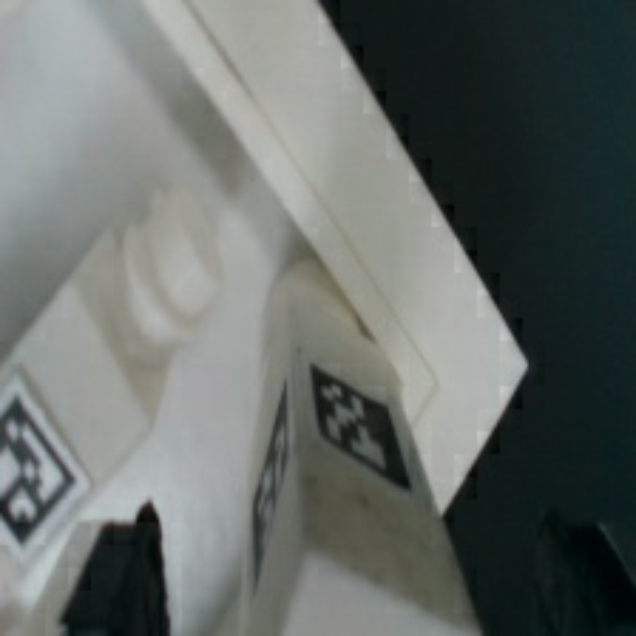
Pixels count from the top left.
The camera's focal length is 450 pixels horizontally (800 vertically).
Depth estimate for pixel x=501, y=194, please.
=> approx. 15.4 centimetres
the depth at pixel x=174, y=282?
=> approx. 12.0 centimetres
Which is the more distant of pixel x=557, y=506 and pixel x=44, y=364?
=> pixel x=557, y=506
